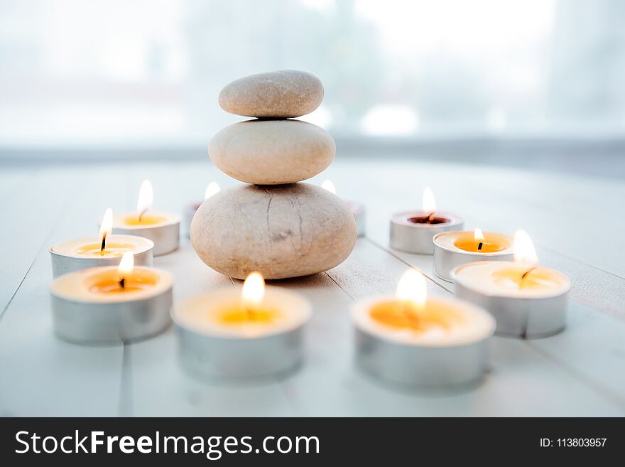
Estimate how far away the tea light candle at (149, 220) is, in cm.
33.7
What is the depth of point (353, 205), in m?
0.362
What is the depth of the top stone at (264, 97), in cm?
27.4
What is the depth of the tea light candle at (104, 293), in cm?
21.7
